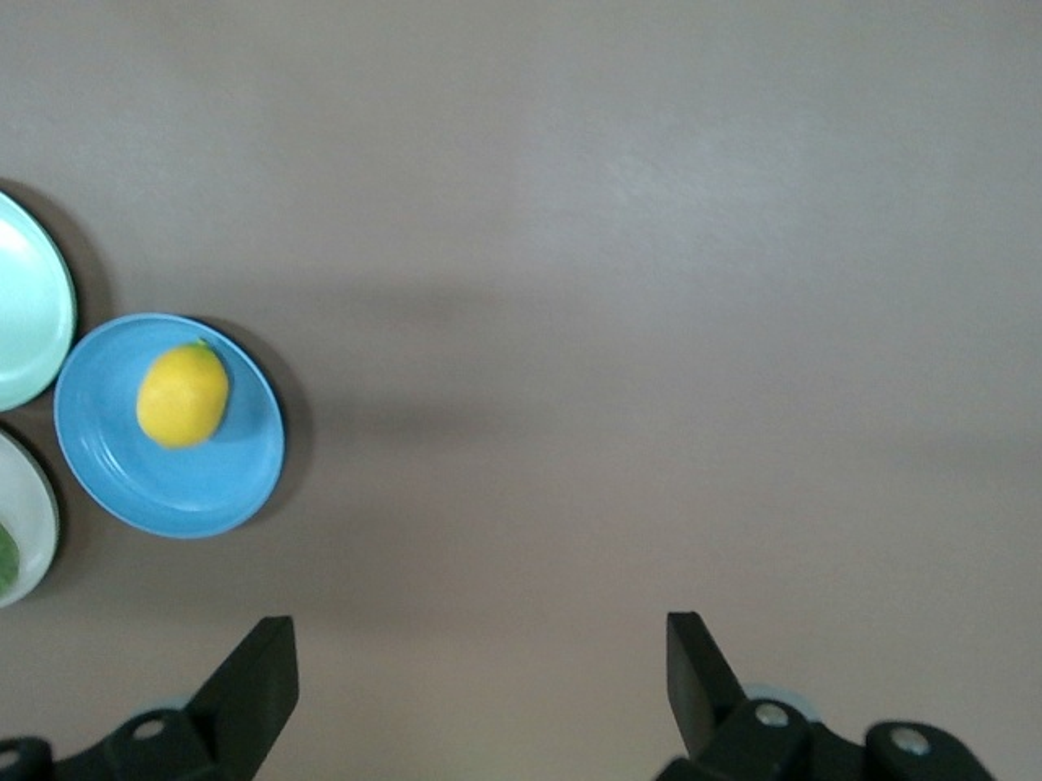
Q1. To move the lemon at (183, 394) toward the middle of the image, do I slide it left or right?
A: right B: left
A1. A

Q2. If you could just squeeze the blue plate at (189, 492) through an opening, would the lemon make it through that same opening?
A: yes B: no
A2. A

Q3. If your backpack had only a little room left, which would be easier to squeeze in: the lemon or the blue plate at (189, 492)?
A: the blue plate B: the lemon
A3. B

Q4. Which half of the frame is the worse place to drop a tool that must not touch the blue plate at (189, 492), left or right?
A: right B: left
A4. B

Q5. If this photo were printed on thin paper and viewed from the back against a light, which side would the lemon be on, right or left?
A: left B: right
A5. B

